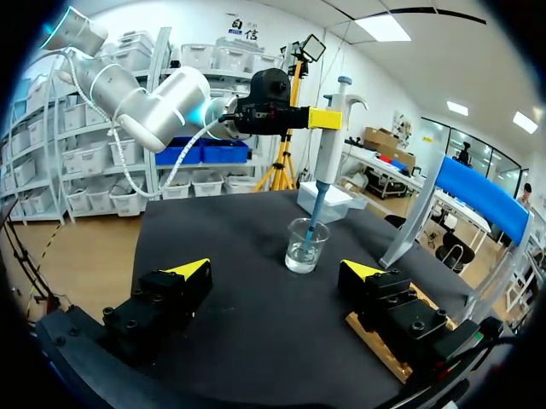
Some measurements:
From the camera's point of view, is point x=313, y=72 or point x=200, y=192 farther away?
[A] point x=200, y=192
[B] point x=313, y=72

B

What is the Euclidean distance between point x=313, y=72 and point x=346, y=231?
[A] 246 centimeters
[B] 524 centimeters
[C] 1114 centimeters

A

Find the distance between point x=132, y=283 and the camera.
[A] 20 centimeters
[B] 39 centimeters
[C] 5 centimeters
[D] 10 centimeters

A

